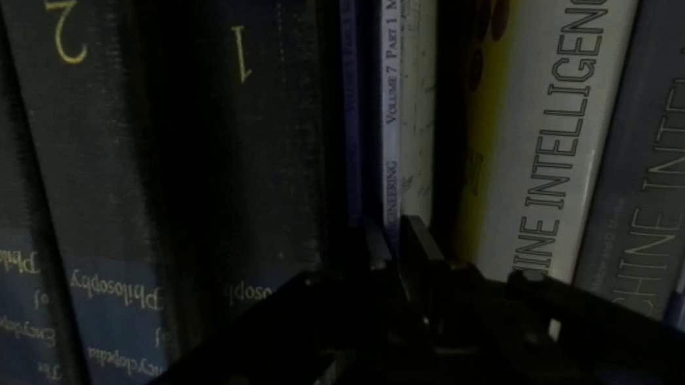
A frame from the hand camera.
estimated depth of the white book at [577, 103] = 184 mm
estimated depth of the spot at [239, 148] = 131 mm
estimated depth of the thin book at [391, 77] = 136 mm
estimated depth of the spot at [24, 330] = 152 mm
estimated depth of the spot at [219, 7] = 120 mm
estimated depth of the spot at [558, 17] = 175 mm
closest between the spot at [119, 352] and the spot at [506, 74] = the spot at [119, 352]
